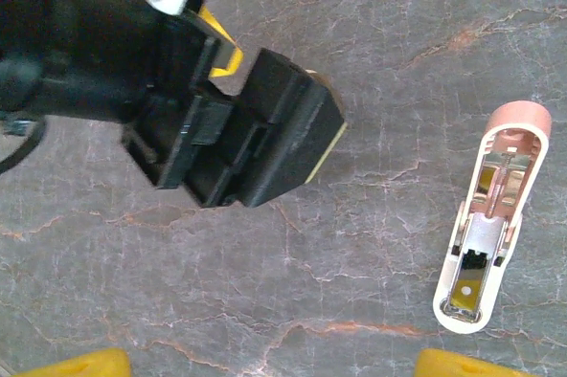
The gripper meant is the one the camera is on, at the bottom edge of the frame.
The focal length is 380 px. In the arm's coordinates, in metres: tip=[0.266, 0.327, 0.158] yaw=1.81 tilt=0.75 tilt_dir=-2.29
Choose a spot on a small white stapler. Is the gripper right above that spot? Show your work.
Small white stapler: at (514, 141)
Spot straight below the gripper: (386, 315)
Error right in the image ≈ 0.063 m
Error up in the image ≈ 0.073 m
Image right, in the arm's axes = (cos(yaw), sin(yaw)) = (cos(1.81), sin(1.81)) = (-0.237, 0.972)
Image up, in the arm's axes = (-sin(yaw), cos(yaw)) = (-0.972, -0.237)
Move = error right × image right + error up × image up = 0.063 × (-0.237, 0.972) + 0.073 × (-0.972, -0.237) = (-0.086, 0.044) m
Goal = tip + move = (0.266, 0.327) + (-0.086, 0.044) = (0.180, 0.371) m
Distance to move = √((-0.086)² + 0.044²) = 0.097 m
Lined up (within 0.02 m)? 0.097 ≥ 0.02, so no
